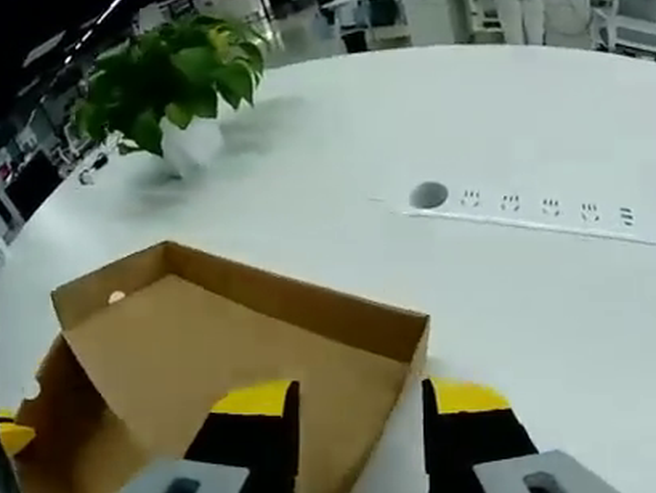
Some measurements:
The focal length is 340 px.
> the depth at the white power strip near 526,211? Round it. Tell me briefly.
Depth: 28 centimeters.
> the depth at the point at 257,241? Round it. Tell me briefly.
Depth: 39 centimeters.
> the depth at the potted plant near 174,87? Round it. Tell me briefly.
Depth: 45 centimeters.
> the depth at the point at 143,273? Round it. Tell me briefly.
Depth: 33 centimeters.
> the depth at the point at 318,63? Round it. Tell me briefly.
Depth: 86 centimeters.
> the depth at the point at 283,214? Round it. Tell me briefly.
Depth: 40 centimeters.
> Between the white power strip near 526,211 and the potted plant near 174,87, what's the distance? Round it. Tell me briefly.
Around 51 centimeters.
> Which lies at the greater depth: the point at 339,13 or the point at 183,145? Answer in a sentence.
It's the point at 339,13.
